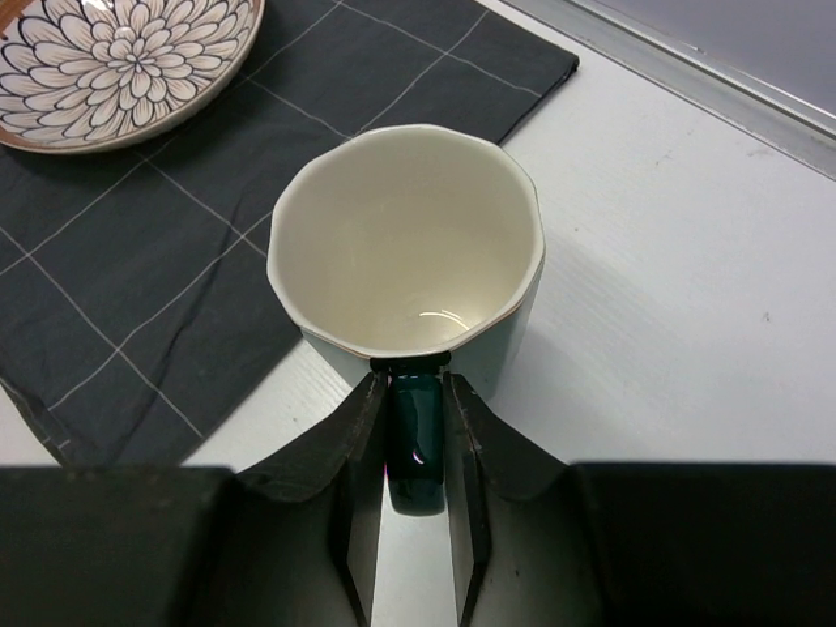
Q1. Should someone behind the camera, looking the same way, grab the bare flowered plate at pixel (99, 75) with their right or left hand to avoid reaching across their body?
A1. left

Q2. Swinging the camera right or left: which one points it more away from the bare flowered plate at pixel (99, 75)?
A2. right

